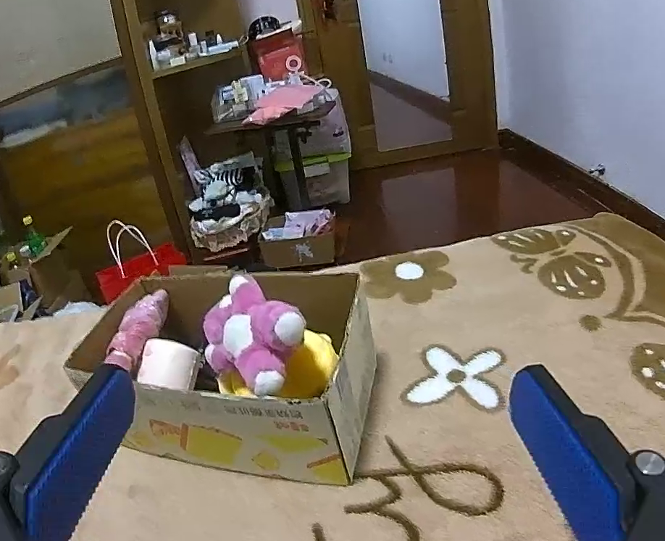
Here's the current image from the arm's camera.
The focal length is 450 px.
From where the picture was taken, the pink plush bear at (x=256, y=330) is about 0.29 meters away.
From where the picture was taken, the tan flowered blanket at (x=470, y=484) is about 0.30 meters away.
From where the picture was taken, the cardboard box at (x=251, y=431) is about 0.30 meters away.
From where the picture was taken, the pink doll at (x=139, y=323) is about 0.39 meters away.
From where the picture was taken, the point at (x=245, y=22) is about 1.65 meters away.
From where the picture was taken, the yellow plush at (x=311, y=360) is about 0.33 meters away.
